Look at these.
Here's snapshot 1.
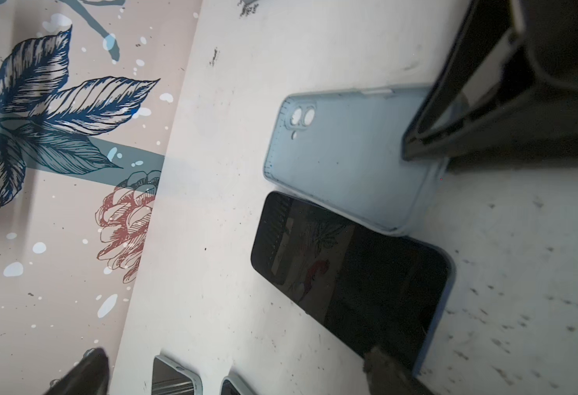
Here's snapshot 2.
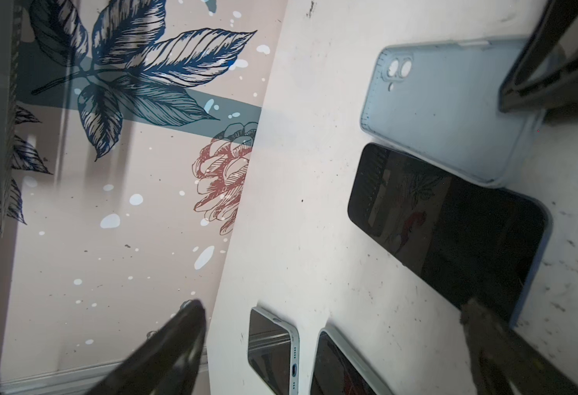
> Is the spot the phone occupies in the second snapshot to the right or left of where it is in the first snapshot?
Right
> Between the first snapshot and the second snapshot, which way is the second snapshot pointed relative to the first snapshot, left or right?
Left
